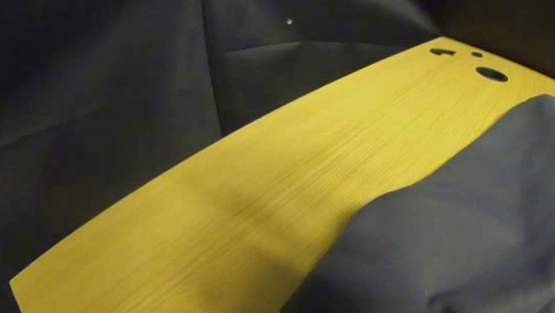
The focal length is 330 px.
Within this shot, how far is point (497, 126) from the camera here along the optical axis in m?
0.276

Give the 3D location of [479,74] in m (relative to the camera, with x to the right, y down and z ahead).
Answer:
(0.304, -0.154, 0.421)

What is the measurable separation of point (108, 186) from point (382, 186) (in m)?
0.575

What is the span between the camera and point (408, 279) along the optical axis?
13.6cm

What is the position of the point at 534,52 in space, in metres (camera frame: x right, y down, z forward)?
(0.446, -0.235, 0.427)

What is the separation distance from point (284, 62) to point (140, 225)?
0.506m

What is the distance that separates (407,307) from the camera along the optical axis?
12.6cm

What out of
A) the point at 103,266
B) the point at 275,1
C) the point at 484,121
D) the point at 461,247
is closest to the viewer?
the point at 461,247

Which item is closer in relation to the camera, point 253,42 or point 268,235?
point 268,235

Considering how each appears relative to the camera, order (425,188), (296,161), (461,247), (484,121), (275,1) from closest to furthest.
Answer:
1. (461,247)
2. (425,188)
3. (296,161)
4. (484,121)
5. (275,1)

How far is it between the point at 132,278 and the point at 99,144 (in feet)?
1.568

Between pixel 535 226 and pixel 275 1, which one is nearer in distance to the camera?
pixel 535 226

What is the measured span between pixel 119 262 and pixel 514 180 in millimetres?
294

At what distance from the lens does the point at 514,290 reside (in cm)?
12.0

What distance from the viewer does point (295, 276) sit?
16.8 cm

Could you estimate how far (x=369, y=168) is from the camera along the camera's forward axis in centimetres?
24.9

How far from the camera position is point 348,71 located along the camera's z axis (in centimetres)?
65.7

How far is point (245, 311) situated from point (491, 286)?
0.432 feet

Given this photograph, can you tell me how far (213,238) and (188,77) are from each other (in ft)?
1.536

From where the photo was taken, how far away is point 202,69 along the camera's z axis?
23.23 inches

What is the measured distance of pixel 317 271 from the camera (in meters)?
0.153

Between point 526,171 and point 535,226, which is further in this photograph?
point 526,171

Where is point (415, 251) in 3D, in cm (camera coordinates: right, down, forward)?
(7.0, 5.6, 15.0)
